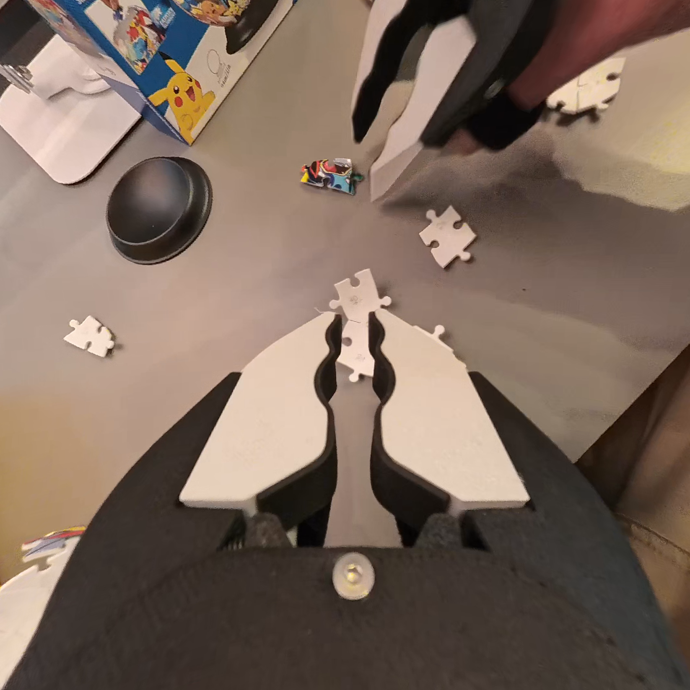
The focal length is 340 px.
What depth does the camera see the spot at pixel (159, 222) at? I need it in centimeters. 24.8cm.
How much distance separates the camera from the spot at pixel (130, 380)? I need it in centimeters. 24.2cm.
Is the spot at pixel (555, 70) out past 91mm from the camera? Yes.
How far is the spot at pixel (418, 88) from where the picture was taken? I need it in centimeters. 14.5cm.
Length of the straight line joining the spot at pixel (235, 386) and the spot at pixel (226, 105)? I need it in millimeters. 282mm.
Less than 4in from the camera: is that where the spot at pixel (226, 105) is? No.
